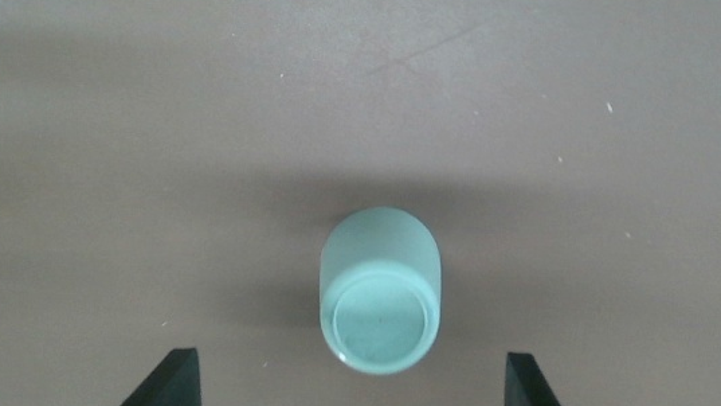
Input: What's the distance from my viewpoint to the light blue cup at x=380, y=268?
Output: 23.9 centimetres.
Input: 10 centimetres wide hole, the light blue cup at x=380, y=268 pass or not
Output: Yes.
